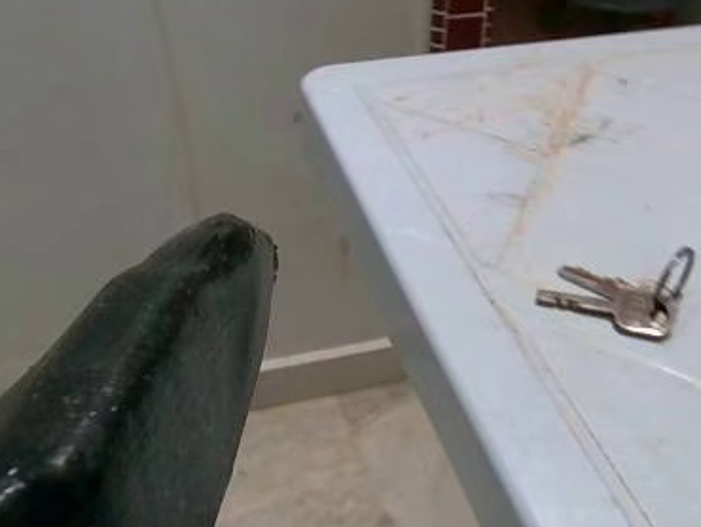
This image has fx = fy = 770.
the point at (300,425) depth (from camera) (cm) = 109
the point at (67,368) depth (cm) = 7
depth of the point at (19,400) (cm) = 7
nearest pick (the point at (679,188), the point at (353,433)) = point at (679,188)
